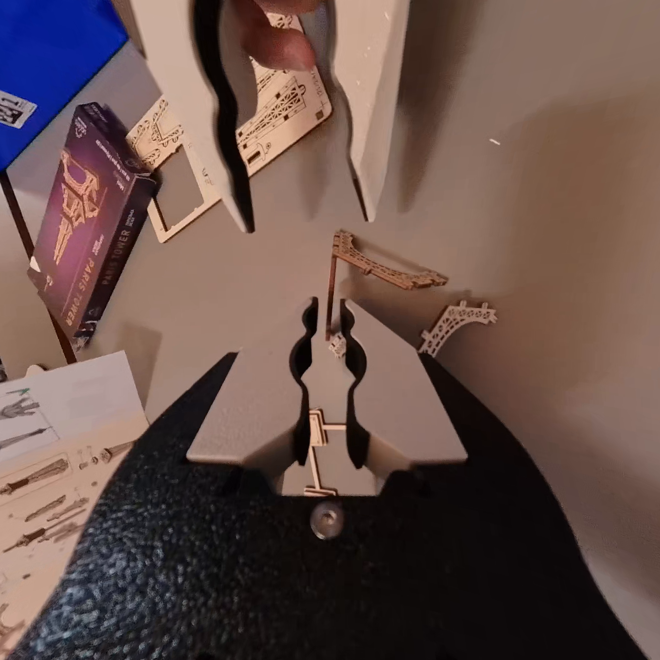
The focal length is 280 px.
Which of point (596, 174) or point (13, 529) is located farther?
point (13, 529)

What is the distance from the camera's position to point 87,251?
0.793ft

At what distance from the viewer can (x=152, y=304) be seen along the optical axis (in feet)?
0.80

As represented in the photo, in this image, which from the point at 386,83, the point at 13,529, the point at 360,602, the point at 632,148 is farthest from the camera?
the point at 13,529

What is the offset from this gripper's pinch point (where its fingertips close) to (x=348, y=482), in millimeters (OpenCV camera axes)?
(12, 120, 39)

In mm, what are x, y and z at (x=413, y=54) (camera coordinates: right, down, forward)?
(43, -141, 141)

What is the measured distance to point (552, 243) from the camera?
13.0cm

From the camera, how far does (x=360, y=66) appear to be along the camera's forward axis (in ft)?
0.28

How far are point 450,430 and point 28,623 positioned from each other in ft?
1.14

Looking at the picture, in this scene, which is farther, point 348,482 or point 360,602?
point 348,482

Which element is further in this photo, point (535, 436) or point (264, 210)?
point (264, 210)

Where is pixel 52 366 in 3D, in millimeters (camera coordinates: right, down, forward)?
(-329, 44, 328)

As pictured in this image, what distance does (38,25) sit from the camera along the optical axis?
0.18 m

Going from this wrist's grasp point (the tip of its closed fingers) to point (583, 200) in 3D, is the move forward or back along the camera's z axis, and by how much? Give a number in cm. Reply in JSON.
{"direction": "back", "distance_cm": 2.9}

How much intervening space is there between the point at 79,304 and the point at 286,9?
0.921ft

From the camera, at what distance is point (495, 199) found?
0.14 meters

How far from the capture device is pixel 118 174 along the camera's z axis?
0.691 ft

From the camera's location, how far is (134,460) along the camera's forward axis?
0.06 metres

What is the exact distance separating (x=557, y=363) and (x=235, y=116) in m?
0.18

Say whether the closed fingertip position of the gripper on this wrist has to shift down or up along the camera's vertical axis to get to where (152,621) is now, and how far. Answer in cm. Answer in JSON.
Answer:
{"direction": "down", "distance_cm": 5.6}

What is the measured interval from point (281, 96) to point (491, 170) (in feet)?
0.43

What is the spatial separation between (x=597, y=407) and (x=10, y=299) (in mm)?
570

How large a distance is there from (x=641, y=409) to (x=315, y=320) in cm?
15.4

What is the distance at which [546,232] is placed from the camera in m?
0.13

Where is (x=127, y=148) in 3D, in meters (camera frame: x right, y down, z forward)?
(-0.158, -0.141, 0.215)

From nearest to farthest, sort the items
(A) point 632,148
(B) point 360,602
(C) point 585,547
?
1. (B) point 360,602
2. (A) point 632,148
3. (C) point 585,547

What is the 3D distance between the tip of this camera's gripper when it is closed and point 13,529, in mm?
294
